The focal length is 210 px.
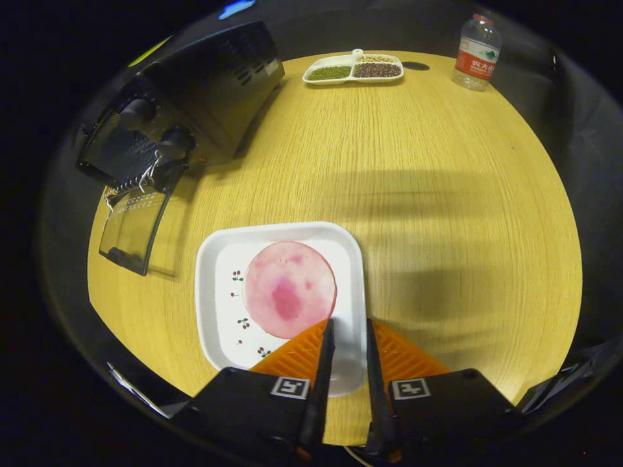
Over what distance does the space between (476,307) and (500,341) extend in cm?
4.8

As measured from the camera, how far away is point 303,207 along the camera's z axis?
17.3 cm

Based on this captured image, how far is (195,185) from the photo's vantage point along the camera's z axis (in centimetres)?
22.9

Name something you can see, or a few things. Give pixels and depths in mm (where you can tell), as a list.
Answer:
- black toaster oven (195, 104)
- round pink food slice (289, 289): 148 mm
- white square plate (215, 305): 167 mm

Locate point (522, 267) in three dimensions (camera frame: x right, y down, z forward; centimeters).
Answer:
(17.1, 3.3, 10.3)

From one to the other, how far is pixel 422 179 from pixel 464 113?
15.7 centimetres

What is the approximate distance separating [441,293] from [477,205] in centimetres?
9.3

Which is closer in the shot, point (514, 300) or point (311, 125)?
point (514, 300)

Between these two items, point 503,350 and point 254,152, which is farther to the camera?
point 254,152

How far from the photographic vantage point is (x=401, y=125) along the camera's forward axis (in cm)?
18.2

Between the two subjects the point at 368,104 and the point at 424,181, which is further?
the point at 368,104

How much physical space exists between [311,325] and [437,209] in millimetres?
140

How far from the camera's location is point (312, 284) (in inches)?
5.69

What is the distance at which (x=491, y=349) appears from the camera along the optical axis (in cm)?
8.8

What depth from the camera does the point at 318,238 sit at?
0.15m

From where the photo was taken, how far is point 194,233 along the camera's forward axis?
20.1cm

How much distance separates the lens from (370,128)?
0.625 ft

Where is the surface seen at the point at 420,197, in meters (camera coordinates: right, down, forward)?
(0.087, -0.034, 0.150)
